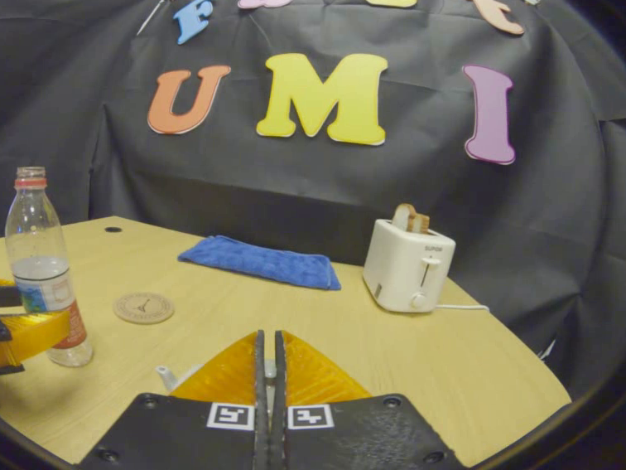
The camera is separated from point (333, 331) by 37 centimeters.
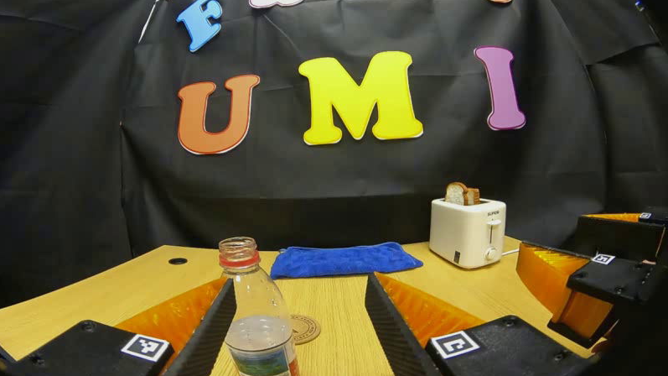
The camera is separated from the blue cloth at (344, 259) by 59 centimeters.
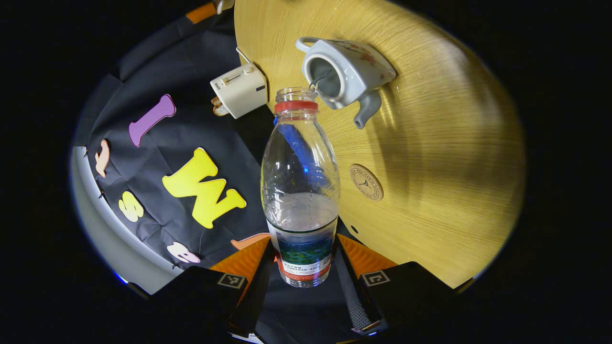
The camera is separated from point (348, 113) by 23 centimeters.
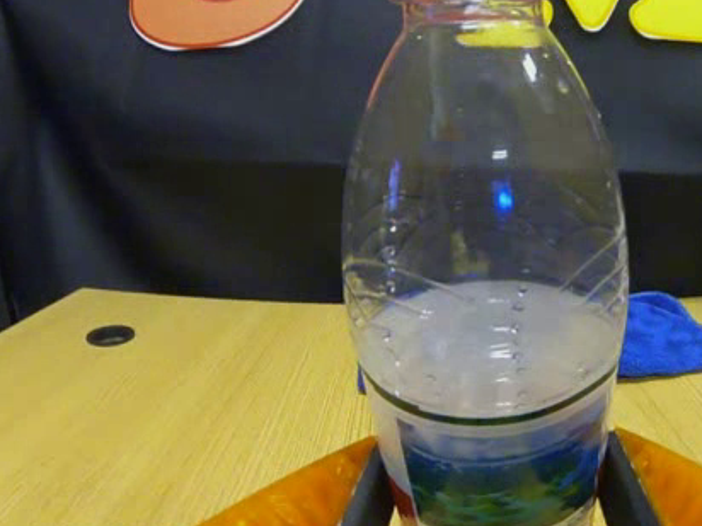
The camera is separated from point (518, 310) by 9 centimeters.
